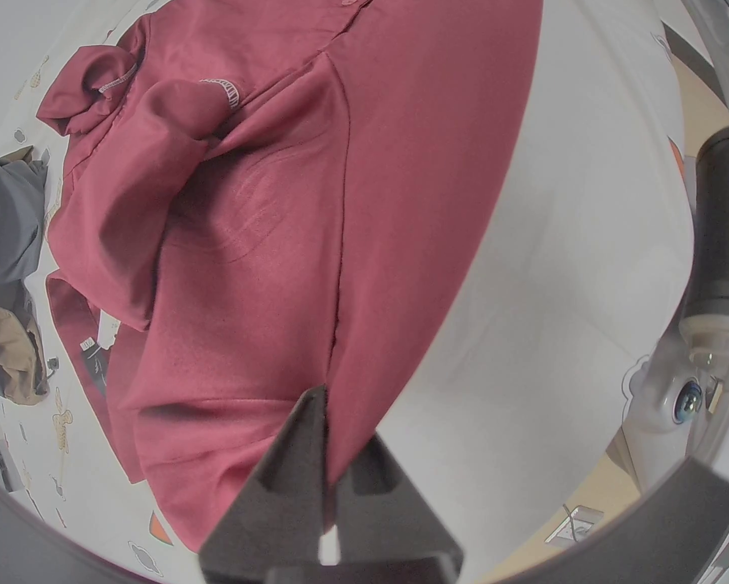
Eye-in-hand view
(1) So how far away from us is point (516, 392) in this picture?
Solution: The estimated depth of point (516, 392) from the camera is 10.4 centimeters.
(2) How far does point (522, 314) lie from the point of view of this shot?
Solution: Point (522, 314) appears at a camera distance of 10.5 centimeters.
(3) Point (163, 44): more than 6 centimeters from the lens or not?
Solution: yes
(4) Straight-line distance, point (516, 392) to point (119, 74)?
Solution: The direct distance between point (516, 392) and point (119, 74) works out to 38.9 centimeters.
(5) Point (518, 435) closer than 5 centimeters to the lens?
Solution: no
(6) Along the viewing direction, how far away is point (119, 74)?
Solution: Point (119, 74) lies at roughly 12.8 centimeters from the camera.
